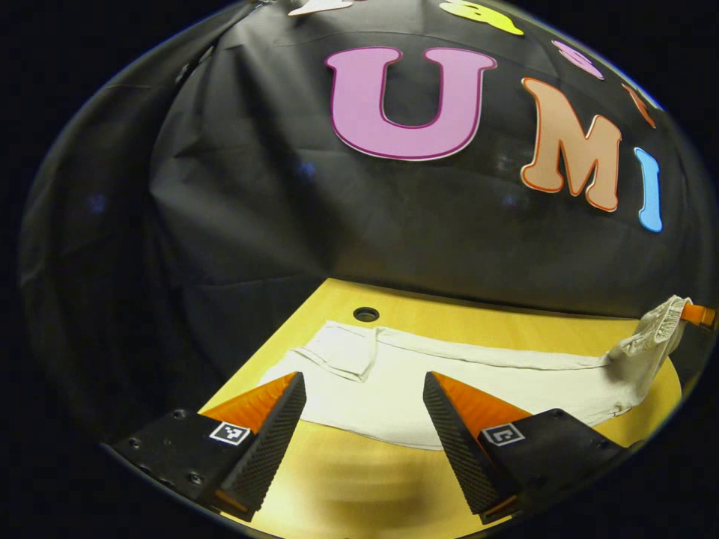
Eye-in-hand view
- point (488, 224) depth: 0.31 metres
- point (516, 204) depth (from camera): 0.28 metres
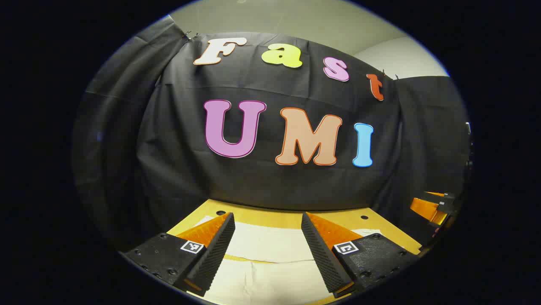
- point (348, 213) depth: 0.57 metres
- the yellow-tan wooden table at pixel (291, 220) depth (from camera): 0.54 metres
